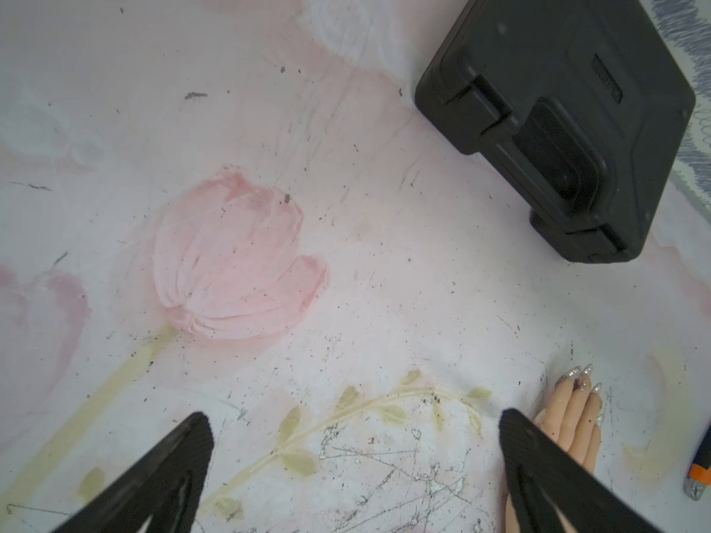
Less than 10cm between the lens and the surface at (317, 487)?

no

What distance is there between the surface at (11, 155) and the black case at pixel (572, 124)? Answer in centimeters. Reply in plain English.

roughly 36.5cm

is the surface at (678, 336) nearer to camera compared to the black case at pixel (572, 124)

no

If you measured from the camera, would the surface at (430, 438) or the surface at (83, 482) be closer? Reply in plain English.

Looks like the surface at (83, 482).

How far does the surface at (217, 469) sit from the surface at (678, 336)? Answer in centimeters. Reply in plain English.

55.1cm or so.

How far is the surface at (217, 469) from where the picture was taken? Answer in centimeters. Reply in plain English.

About 20.1cm from the camera.

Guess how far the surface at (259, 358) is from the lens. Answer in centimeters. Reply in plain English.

About 20.9cm from the camera.

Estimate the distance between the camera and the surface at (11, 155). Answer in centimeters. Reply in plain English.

The depth is 16.3cm.

